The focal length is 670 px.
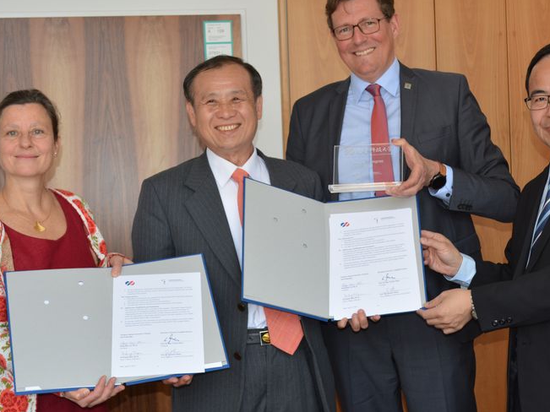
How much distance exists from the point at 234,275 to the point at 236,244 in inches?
4.8

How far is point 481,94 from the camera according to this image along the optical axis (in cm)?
387

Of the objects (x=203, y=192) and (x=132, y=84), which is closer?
(x=203, y=192)

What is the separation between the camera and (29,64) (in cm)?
366

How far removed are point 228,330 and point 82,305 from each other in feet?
1.57

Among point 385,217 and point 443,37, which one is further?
point 443,37

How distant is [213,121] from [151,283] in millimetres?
612

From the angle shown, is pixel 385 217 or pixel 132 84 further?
pixel 132 84

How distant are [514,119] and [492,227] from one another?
64cm

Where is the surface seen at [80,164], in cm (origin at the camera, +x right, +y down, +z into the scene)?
(-105, -23, 370)

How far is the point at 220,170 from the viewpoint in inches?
94.6

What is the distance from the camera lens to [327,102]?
2.82m

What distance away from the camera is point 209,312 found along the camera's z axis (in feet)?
7.18

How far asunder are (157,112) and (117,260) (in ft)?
5.35

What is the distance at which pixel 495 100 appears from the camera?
153 inches

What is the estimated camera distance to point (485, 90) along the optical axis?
12.7ft

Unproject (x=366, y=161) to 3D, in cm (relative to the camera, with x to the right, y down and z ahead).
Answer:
(32, -16, 238)

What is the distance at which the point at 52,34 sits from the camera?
12.0 ft

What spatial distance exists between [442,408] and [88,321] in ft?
4.25

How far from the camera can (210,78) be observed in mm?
2436

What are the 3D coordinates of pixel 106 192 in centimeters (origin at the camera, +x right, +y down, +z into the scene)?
(-91, -8, 372)
